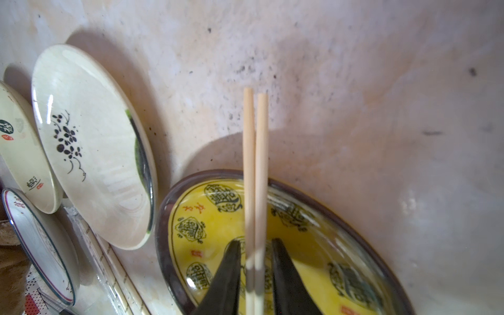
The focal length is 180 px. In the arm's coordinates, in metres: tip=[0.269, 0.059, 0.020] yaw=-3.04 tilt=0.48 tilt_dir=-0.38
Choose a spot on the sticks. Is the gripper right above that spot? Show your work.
Sticks: at (255, 163)
Spot straight below the gripper: (254, 255)
Offset right in the image: about -0.001 m
Offset up in the image: about 0.047 m
Image right, in the arm's axes = (cos(yaw), sin(yaw)) = (cos(-3.04), sin(-3.04)) = (-0.995, -0.101)
Image up, in the arm's axes = (-sin(yaw), cos(yaw)) = (0.101, -0.995)
Move = offset right * image right + offset up * image up = -0.001 * (-0.995, -0.101) + 0.047 * (0.101, -0.995) = (0.006, -0.047) m
Target = tip + move = (0.269, 0.059) + (0.006, -0.047) = (0.275, 0.012) m
Distance to move = sqrt(0.006^2 + (-0.047)^2) = 0.047 m
Lined up (within 0.02 m)? 0.047 >= 0.02, so no
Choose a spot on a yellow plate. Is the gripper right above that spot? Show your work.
Yellow plate: at (218, 218)
Spot straight below the gripper: (254, 255)
Offset right in the image: about -0.032 m
Offset up in the image: about 0.006 m
Image right, in the arm's axes = (cos(yaw), sin(yaw)) = (cos(-3.04), sin(-3.04)) = (-0.995, -0.101)
Image up, in the arm's axes = (-sin(yaw), cos(yaw)) = (0.101, -0.995)
Move = offset right * image right + offset up * image up = -0.032 * (-0.995, -0.101) + 0.006 * (0.101, -0.995) = (0.032, -0.003) m
Target = tip + move = (0.269, 0.059) + (0.032, -0.003) = (0.301, 0.056) m
Distance to move = sqrt(0.032^2 + (-0.003)^2) = 0.032 m
Lined up (within 0.02 m)? 0.032 >= 0.02, so no
